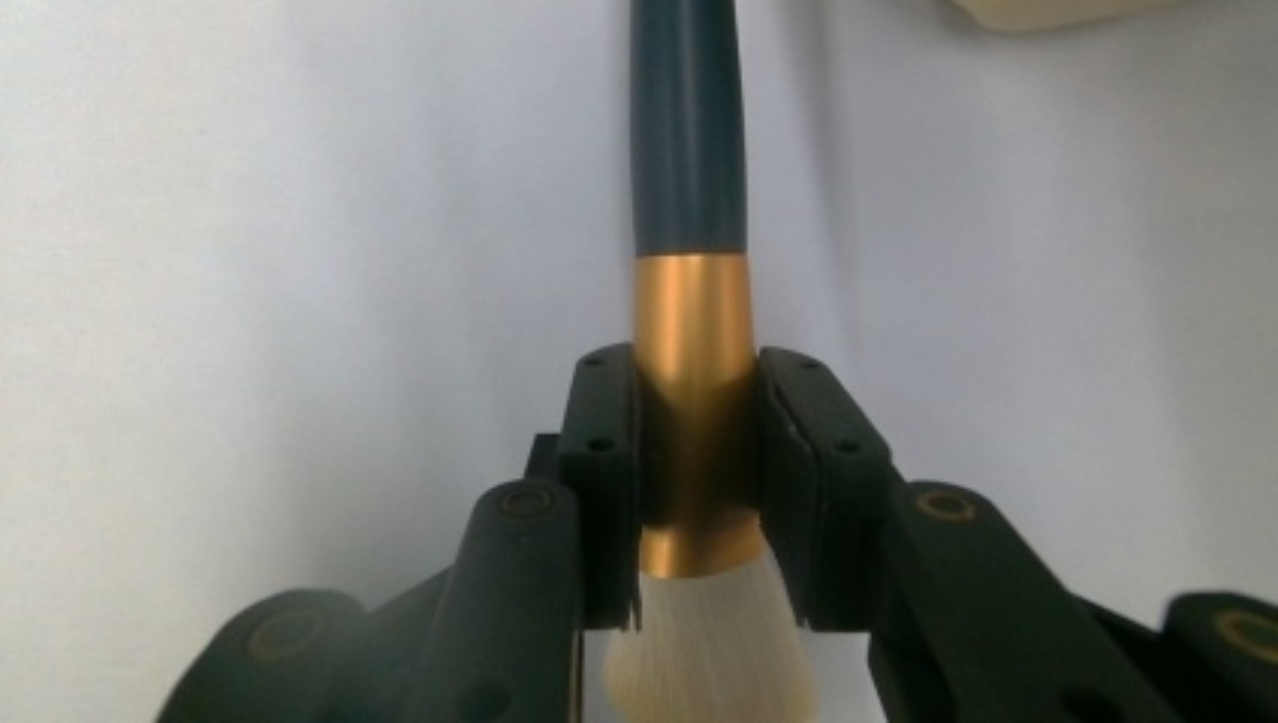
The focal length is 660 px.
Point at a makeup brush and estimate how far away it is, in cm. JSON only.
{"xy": [706, 667], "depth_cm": 7.5}
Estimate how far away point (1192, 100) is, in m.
0.117
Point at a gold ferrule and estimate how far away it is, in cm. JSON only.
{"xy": [694, 338], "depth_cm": 8.3}
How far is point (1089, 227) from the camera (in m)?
0.120
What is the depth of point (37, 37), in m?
0.127
